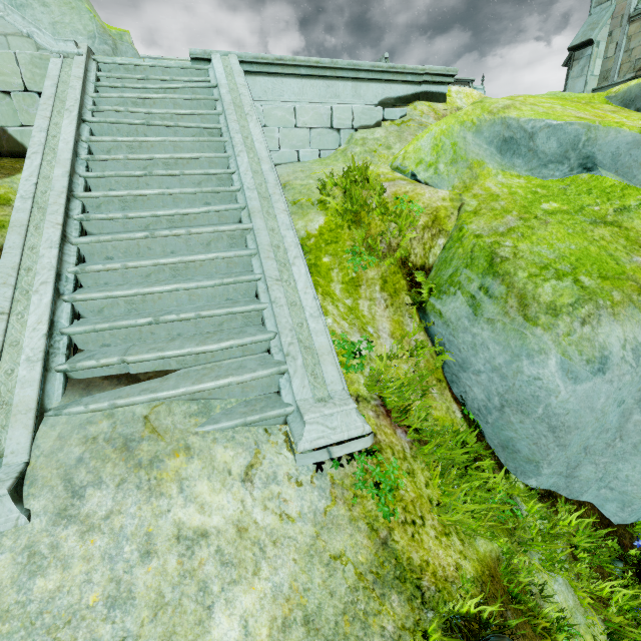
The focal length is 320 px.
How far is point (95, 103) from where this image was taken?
518 centimetres

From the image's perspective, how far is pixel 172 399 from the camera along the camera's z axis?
298cm

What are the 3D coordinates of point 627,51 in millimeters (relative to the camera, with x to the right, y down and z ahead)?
(10790, -9453, 11266)

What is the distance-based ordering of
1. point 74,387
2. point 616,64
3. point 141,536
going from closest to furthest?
point 141,536
point 74,387
point 616,64

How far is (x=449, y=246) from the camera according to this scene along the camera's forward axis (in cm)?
489

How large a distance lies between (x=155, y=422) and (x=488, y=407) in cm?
393

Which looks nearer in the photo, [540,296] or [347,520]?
[347,520]

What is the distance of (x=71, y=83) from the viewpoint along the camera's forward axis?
4.93m

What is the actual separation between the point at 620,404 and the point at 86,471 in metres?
5.28

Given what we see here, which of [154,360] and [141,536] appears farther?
[154,360]

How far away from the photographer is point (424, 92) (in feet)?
25.9

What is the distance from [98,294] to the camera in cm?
335

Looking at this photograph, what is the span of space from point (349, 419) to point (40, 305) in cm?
309

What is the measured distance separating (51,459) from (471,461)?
4.11m

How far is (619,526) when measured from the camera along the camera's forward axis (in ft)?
13.6

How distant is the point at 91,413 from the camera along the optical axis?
2.78 m

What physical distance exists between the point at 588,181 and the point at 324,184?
426 cm

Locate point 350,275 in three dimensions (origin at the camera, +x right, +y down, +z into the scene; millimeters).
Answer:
(439, -663, 4766)

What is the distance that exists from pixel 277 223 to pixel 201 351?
75.7 inches

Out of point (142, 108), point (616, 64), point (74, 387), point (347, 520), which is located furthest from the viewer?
point (616, 64)

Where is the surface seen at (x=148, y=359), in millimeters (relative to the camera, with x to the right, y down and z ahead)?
(-1672, 375, 3119)

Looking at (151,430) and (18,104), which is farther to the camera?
(18,104)

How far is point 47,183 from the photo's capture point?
3.87 metres
